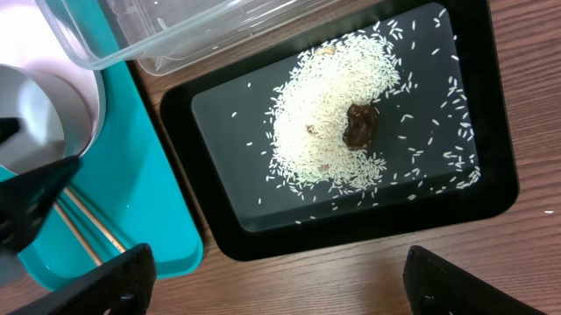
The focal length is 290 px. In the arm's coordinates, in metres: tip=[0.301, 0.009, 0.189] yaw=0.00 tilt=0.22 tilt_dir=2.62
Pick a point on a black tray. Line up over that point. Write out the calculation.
Black tray: pixel (256, 230)
Spot straight below the gripper: (317, 132)
Offset right in the picture ~ -0.064 m
Offset up in the picture ~ -0.120 m
Picture right, in the arm's axes = (cos(yaw), sin(yaw)) = (cos(0.00), sin(0.00)) = (1.000, 0.000)
Picture up, in the arm's axes = (-sin(yaw), cos(yaw)) = (0.000, 1.000)
Move = offset right * picture right + offset up * picture up = -0.064 * (1.000, 0.000) + (-0.120) * (0.000, 1.000) = (-0.064, -0.120) m
Target = tip + move = (0.301, 0.009) + (-0.064, -0.120) = (0.237, -0.111) m
Distance to move = sqrt((-0.064)**2 + (-0.120)**2) = 0.136 m
Lined up before moving (within 0.02 m)? 0.136 >= 0.02, so no
